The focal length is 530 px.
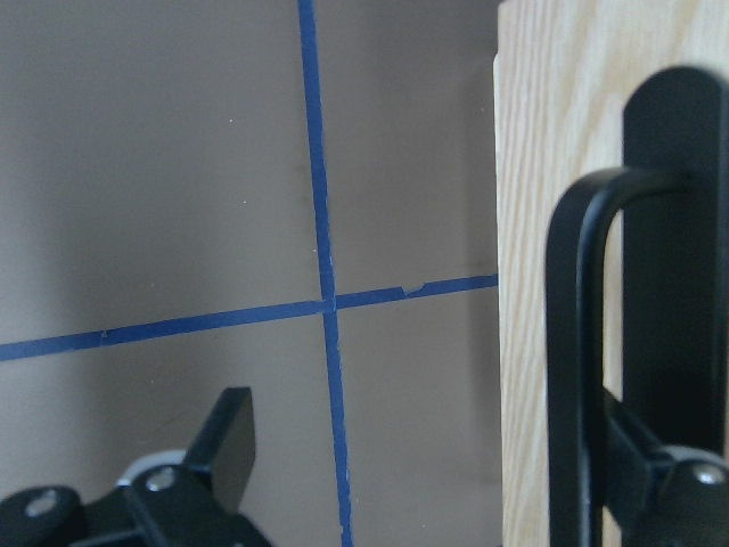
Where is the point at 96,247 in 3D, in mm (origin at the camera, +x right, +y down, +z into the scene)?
(-162, -14, 311)

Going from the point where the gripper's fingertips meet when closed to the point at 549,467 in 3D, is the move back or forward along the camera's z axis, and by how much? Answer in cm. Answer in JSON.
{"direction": "back", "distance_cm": 2.4}

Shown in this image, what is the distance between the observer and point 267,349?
35.5 cm

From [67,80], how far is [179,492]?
0.908 ft

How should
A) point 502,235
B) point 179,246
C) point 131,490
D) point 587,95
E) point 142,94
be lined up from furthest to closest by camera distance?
point 179,246 → point 142,94 → point 502,235 → point 587,95 → point 131,490

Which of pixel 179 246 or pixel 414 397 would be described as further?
pixel 414 397

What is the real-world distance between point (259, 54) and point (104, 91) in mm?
90

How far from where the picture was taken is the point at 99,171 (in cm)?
30.4

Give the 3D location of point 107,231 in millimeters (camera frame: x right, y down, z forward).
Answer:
(-156, -23, 312)

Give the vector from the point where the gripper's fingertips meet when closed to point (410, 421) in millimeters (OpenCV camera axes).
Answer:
(16, 73, 241)

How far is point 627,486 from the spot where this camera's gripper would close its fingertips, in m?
0.06

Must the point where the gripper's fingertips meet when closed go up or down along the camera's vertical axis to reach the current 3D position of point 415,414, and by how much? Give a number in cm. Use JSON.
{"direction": "down", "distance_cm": 6.8}

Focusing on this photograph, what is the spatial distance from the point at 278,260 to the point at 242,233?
0.095 ft

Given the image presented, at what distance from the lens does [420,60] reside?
35.1cm

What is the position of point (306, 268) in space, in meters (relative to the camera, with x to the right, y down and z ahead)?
(-0.044, -0.002, 0.353)

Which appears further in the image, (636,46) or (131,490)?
(636,46)

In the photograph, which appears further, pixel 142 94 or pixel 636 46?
pixel 142 94

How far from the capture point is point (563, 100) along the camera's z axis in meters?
0.18

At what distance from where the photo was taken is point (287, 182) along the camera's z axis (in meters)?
0.34

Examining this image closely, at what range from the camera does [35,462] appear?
1.059ft

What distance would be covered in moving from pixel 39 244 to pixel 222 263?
0.10 meters

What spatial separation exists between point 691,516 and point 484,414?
34.2cm

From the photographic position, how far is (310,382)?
14.52 inches

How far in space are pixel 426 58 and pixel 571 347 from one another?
0.911 ft

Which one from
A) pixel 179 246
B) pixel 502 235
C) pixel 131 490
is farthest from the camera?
pixel 179 246

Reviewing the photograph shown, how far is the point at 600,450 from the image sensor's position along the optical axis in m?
0.12

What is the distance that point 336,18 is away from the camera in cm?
33.0
